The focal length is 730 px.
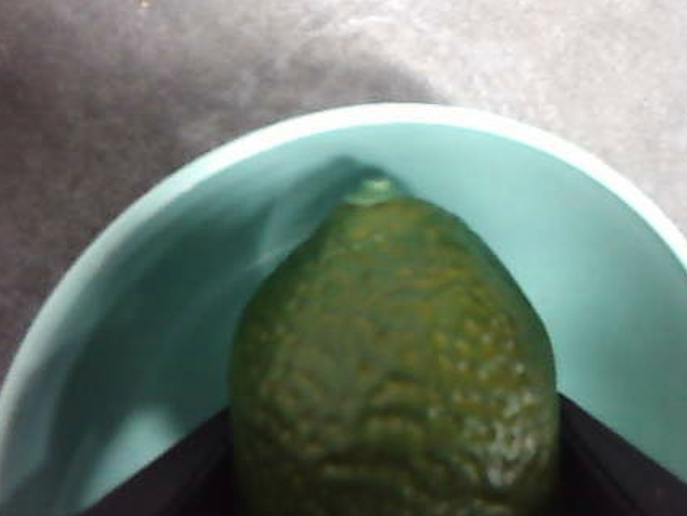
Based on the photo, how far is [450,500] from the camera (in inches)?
3.24

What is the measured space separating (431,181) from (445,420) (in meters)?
0.059

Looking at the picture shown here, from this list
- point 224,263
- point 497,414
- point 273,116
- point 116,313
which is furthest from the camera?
point 273,116

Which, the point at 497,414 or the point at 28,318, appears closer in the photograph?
the point at 497,414

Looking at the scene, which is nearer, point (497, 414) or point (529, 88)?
point (497, 414)

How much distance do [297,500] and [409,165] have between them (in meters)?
0.062

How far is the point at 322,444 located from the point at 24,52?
0.374ft

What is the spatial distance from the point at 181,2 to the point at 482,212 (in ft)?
0.265

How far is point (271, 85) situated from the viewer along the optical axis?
6.46 inches

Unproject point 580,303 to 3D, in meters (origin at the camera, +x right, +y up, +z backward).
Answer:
(0.048, -0.009, -0.143)

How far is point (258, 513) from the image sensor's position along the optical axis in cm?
9.2

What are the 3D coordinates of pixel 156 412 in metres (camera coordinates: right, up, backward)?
(-0.037, -0.030, -0.147)

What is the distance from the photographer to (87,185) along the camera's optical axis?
0.157 meters

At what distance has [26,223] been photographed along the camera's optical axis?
0.510ft

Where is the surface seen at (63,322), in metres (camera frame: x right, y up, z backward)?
(-0.038, -0.009, -0.102)

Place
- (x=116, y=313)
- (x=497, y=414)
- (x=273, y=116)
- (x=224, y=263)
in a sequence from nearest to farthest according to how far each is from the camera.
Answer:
(x=497, y=414) < (x=116, y=313) < (x=224, y=263) < (x=273, y=116)

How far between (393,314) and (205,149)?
0.282 ft

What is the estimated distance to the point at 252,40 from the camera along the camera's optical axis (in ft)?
0.536

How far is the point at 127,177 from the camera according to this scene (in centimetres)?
15.9

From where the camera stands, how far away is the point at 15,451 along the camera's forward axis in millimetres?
103

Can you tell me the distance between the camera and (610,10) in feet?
0.585

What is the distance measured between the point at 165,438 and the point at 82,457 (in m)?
0.026

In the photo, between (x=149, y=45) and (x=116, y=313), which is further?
(x=149, y=45)
